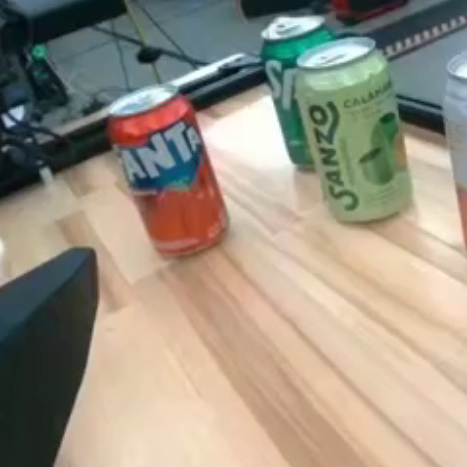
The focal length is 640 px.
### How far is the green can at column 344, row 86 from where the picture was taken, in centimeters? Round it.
41 centimeters

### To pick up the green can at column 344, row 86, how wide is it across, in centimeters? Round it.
6 centimeters

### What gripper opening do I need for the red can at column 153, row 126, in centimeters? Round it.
6 centimeters

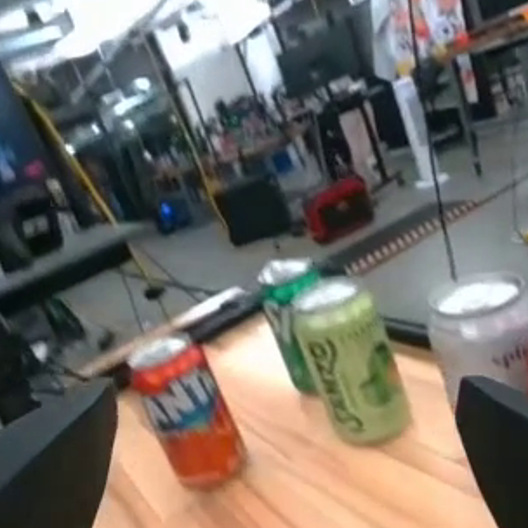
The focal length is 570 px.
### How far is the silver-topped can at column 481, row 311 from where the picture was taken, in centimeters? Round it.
32 centimeters

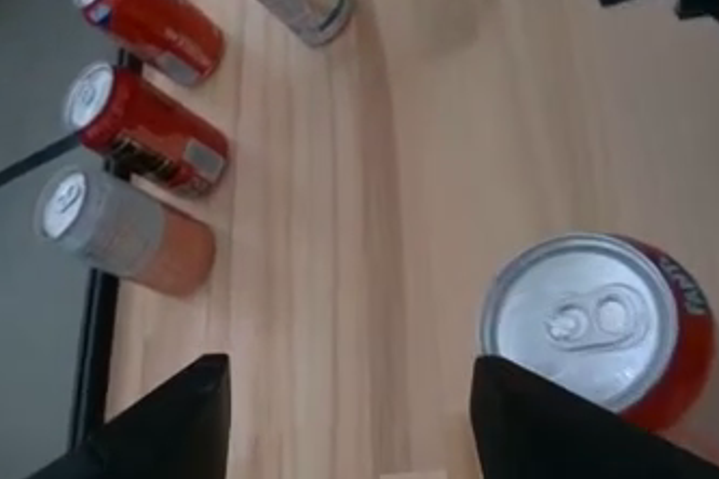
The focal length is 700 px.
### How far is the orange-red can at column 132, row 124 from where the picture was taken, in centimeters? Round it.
50 centimeters

